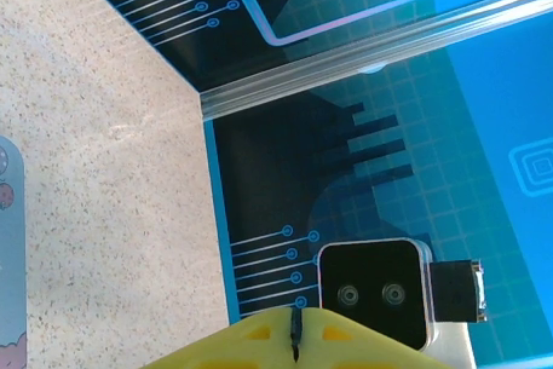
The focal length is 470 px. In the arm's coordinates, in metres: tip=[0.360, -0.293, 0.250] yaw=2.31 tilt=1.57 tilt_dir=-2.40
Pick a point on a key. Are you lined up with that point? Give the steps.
Key: at (294, 332)
Where the gripper would land, going straight down: left of the image
Gap right in the image ≈ -0.011 m, ignoring height (the point only appears right of the landing spot because of the viewpoint)
Gap up in the image ≈ -0.010 m
Image right, in the arm's axes = (cos(yaw), sin(yaw)) = (cos(2.31), sin(2.31)) = (-0.674, 0.739)
Image up, in the arm's axes = (-sin(yaw), cos(yaw)) = (-0.739, -0.674)
Move = gap right * image right + gap up * image up = -0.011 * (-0.674, 0.739) + (-0.010) * (-0.739, -0.674) = (0.015, -0.001) m
New position = tip + move = (0.360, -0.293) + (0.015, -0.001) = (0.375, -0.294) m
Length of the move = sqrt(0.015^2 + (-0.001)^2) = 0.015 m
Lined up (within 0.02 m)? 0.015 < 0.02, so yes
